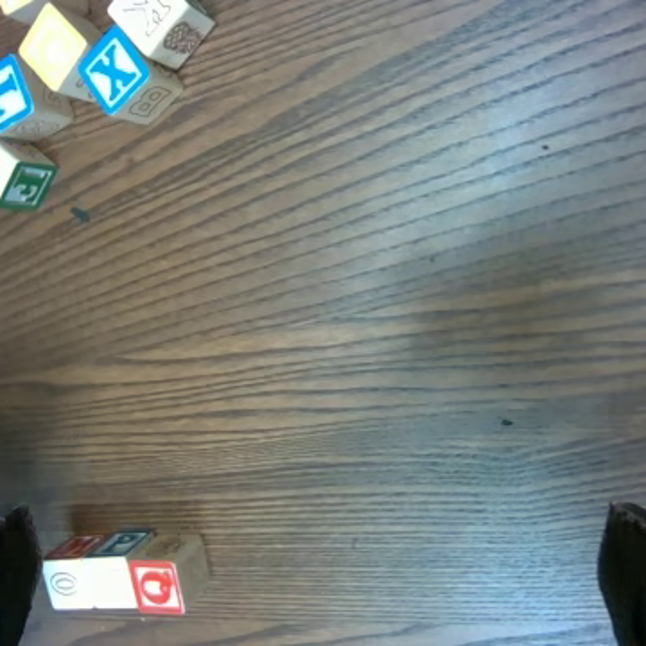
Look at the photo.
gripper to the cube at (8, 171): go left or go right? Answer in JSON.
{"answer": "left"}

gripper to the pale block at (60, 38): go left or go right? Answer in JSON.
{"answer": "left"}

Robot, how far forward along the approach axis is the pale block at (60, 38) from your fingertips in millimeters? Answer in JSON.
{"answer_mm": 229}

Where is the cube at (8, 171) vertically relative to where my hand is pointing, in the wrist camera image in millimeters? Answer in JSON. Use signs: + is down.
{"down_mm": -18}

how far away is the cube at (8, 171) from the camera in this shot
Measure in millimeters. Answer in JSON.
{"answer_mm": 293}

